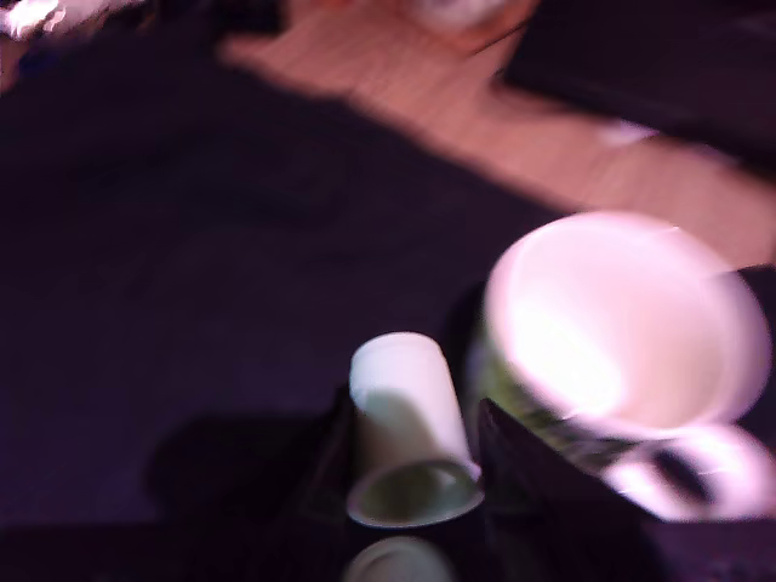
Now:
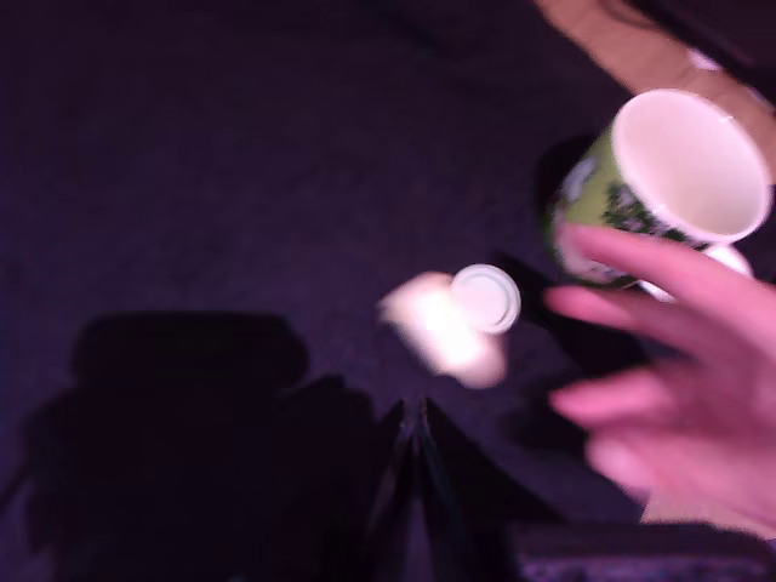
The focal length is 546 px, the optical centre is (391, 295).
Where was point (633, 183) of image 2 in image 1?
[528, 385]
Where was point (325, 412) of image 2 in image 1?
out of view
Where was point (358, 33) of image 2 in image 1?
[185, 230]
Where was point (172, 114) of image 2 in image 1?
out of view
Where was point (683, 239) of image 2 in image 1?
[628, 445]
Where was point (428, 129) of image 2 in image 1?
[287, 325]
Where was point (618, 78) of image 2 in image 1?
[521, 190]
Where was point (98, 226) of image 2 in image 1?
out of view
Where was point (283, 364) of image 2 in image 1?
out of view
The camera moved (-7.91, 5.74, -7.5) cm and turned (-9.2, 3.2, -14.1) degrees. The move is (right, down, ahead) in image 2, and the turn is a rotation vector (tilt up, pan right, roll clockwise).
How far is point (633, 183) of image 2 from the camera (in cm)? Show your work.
Same point in image 1: (528, 385)
Lens distortion: small
With the camera's turn undone = (528, 385) rotated by (9.2, -3.2, 14.1) degrees = (480, 323)
Disparity in x = 480 - 633 = -153 px
Pixels from centre = 480 - 391 = 89 px
Depth = (focal length * move right - pixels from centre * move ahead) / disparity = (546 * (-7.91) - 89 * (-7.5)) / (-153) = (-4318.86 - (-667.5)) / (-153) = -3651.36 / (-153) = 23.9 cm
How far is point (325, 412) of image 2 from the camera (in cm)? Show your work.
Same point in image 1: out of view, so can't triangulate
Depth: about 24.5 cm
